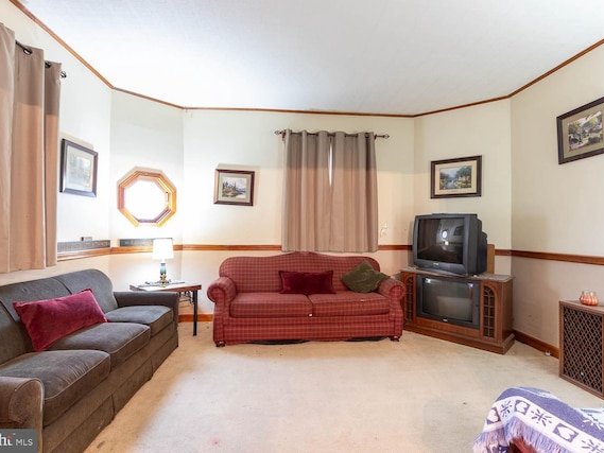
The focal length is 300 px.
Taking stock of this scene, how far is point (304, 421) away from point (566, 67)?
3.82 meters

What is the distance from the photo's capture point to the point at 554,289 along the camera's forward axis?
2901mm

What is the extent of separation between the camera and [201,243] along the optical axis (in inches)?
154

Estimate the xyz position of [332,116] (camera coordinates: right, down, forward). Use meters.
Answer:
(0.43, -1.53, 4.10)

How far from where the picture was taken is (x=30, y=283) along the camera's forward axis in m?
2.14

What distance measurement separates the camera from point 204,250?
3.91 meters

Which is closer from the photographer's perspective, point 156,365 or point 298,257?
point 156,365

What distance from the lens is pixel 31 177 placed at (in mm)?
2126

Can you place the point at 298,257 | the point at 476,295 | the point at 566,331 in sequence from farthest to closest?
1. the point at 298,257
2. the point at 476,295
3. the point at 566,331

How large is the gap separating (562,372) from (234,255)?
3.53 m

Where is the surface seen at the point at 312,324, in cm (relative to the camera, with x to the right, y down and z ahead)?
(11, 103, 312)

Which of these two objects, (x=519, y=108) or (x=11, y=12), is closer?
(x=11, y=12)

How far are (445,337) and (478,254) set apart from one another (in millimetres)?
992

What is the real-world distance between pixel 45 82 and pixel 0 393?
88.5 inches

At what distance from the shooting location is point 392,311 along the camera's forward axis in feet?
10.7

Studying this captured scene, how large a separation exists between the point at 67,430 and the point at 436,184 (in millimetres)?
4156

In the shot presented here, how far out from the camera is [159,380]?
92.3 inches

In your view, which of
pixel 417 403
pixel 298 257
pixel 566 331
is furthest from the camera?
pixel 298 257

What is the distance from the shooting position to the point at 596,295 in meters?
2.38

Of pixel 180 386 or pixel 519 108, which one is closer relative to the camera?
pixel 180 386

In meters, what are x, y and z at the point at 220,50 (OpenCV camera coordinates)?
(-0.73, -1.58, 2.65)

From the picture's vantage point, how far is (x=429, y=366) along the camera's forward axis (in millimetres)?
2629

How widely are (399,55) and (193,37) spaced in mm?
1823
